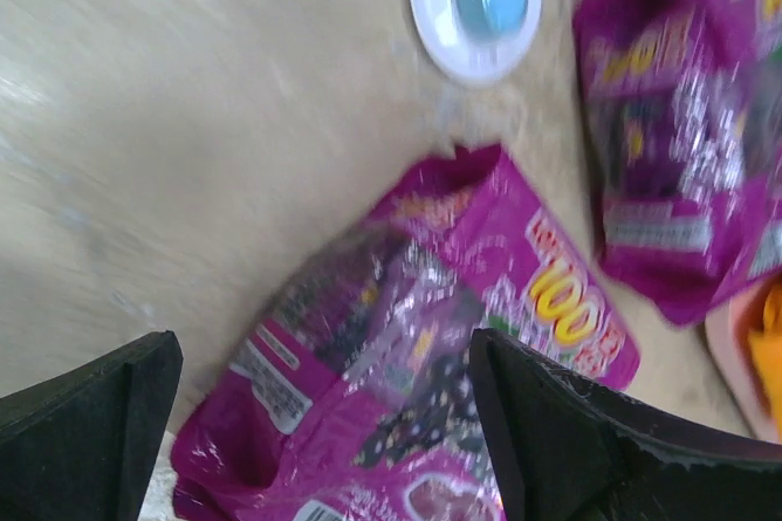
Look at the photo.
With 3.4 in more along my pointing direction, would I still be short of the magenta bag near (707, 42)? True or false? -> True.
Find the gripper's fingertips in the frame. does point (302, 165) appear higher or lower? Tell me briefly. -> Point (302, 165) is higher in the frame.
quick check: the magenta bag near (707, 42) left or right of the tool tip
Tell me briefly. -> For alignment with the magenta bag near (707, 42), the direction of travel is right.
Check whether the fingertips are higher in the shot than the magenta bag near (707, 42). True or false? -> False.
